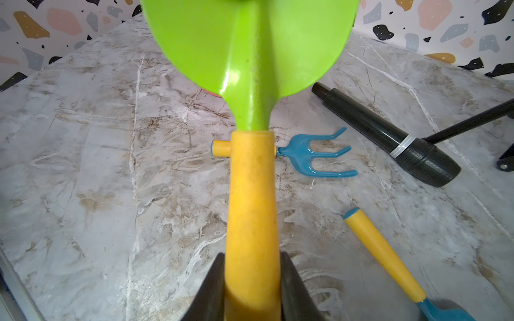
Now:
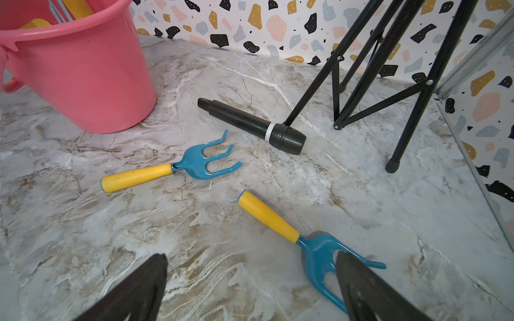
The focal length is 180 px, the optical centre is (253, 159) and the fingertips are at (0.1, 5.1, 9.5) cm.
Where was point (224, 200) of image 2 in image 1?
[326, 207]
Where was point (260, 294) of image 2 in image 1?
out of view
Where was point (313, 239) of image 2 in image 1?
[443, 309]
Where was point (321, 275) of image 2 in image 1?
out of view
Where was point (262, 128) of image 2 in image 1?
[394, 138]
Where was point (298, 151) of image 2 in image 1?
[440, 183]
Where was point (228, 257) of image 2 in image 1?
[322, 276]
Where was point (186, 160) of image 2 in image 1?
[290, 148]
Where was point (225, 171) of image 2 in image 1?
[331, 174]
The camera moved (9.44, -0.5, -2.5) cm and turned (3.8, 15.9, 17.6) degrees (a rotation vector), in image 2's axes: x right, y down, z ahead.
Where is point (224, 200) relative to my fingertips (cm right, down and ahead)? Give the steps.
In image 1: (326, 207)
Lens distortion: small
Without the rotation = (326, 207) rotated by (-3.8, -15.9, -17.6) degrees = (286, 200)
Shift in x = 286 − 224 = 62 px
Pixels from centre = 286 − 253 = 33 px
Depth = (focal length × move right − pixels from centre × move ahead) / shift = (180 × 9.44 − 33 × (-2.5)) / 62 = (1699.2 − (-82.5)) / 62 = 1781.7 / 62 = 28.7 cm
Right of the camera ≈ -4.5 cm
Down from the camera ≈ 6.1 cm
From the fingertips = (right, down, depth) − fingertips = (-4.5, 6.1, 28.7) − (0.1, 5.1, 9.5) = (-4.6, 1.0, 19.2) cm
Between the fingers? no
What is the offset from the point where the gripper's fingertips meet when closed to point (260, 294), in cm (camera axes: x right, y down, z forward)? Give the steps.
In image 1: out of view, so can't triangulate
Estimated depth ≈ 23.3 cm
Right of the camera ≈ 1.0 cm
Down from the camera ≈ 16.3 cm
From the fingertips = (right, down, depth) − fingertips = (1.0, 16.3, 23.3) − (0.1, 5.1, 9.5) = (0.9, 11.2, 13.8) cm
Between the fingers? no
